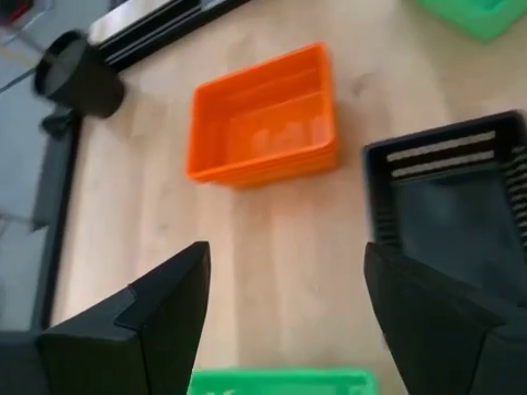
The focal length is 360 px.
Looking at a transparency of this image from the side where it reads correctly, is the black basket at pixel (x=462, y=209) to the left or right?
Right.

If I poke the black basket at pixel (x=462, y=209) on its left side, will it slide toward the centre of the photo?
No.

